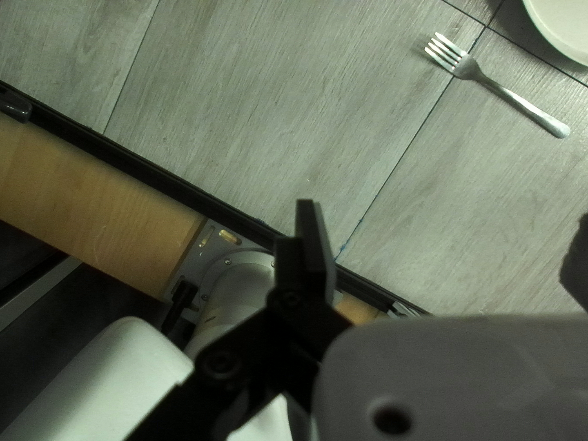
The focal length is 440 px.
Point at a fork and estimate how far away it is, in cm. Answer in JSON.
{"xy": [478, 73], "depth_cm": 45.6}
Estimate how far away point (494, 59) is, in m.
0.45
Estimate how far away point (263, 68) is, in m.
0.47
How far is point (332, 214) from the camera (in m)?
0.51
